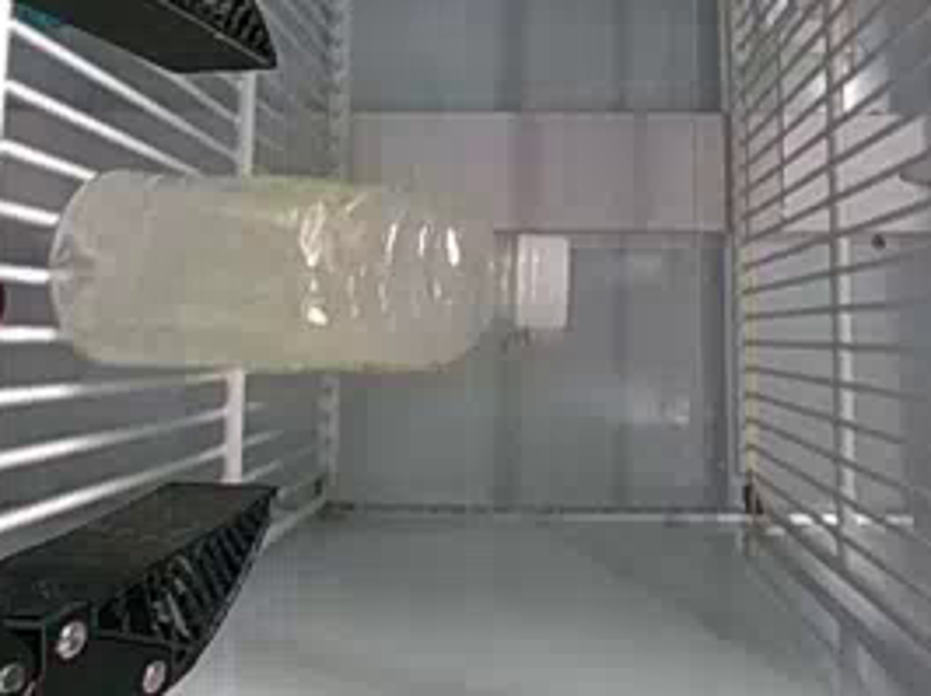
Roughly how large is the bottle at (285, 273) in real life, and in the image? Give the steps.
Actual span ≈ 15.1 cm
Edge pixels: (53, 267), (567, 281)
Apparent span = sqrt((567 - 53)^2 + (281 - 267)^2) = 514 px
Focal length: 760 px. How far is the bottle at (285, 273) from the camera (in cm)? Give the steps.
Distance from the camera = focal length * actual span / apparent span = 760 * 15.1 / 514 = 22.3 cm
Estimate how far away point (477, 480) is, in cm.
53.4
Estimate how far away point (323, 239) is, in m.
0.216
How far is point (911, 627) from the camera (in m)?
0.276
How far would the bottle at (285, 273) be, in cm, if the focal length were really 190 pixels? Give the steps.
Distance from the camera = focal length * actual span / apparent span = 190 * 15.1 / 514 = 5.6 cm
